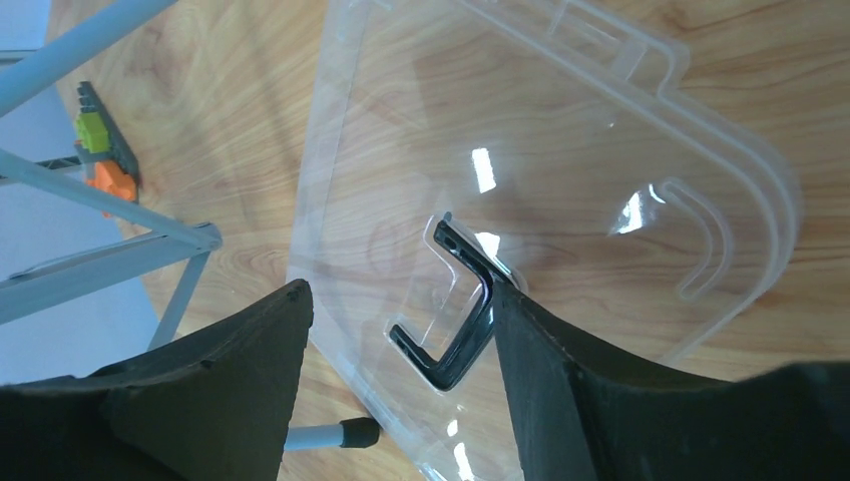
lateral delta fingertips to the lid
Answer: 35 mm right
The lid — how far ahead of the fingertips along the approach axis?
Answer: 50 mm
